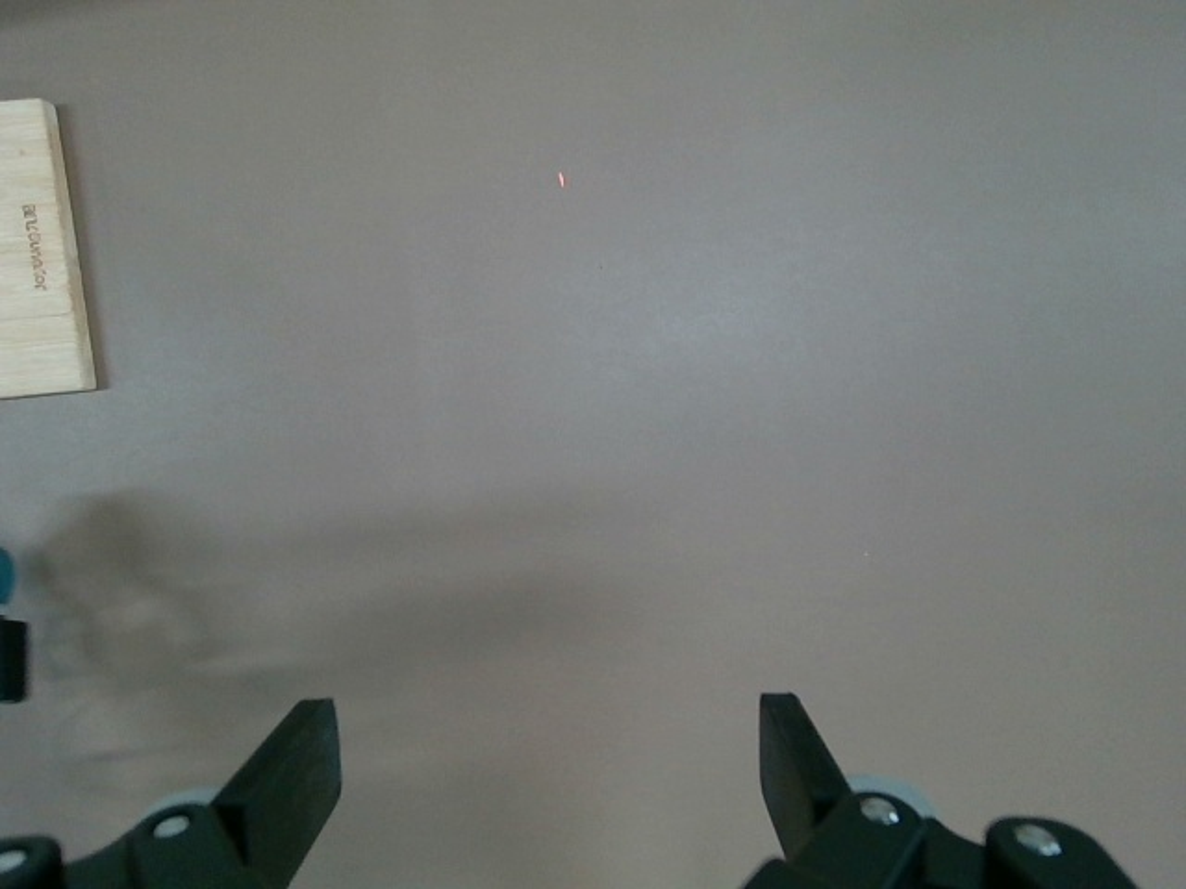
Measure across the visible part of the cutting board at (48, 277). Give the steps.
True size ~ 24.1 cm
Endpoints: (48, 104), (48, 393)
Apparent size = 393 - 104 = 289 px
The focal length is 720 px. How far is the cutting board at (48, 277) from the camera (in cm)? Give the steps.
Distance from the camera = focal length * true size / apparent size = 720 * 24.1 / 289 = 60.0 cm
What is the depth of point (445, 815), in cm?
63.0
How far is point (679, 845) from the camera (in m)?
0.630
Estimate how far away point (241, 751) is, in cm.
62.7
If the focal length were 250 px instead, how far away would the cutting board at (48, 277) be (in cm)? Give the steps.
Distance from the camera = focal length * true size / apparent size = 250 * 24.1 / 289 = 20.8 cm
